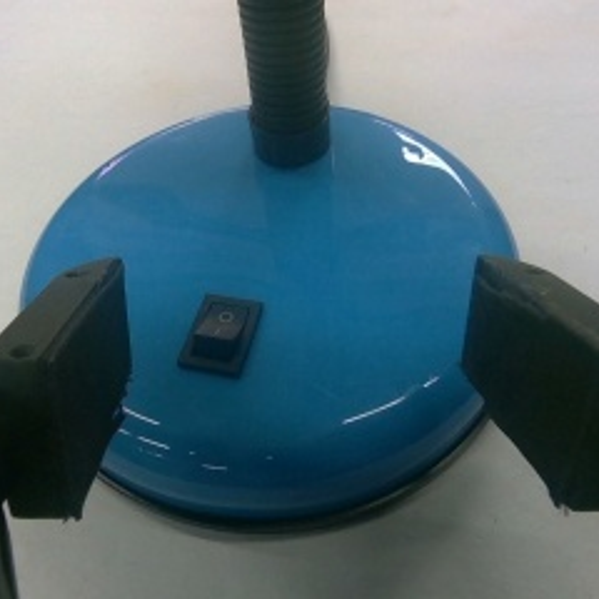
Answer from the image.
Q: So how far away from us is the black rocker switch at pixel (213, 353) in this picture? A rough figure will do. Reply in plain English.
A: The depth of the black rocker switch at pixel (213, 353) is 5 inches.
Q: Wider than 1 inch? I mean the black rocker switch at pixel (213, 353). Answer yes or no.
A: No.
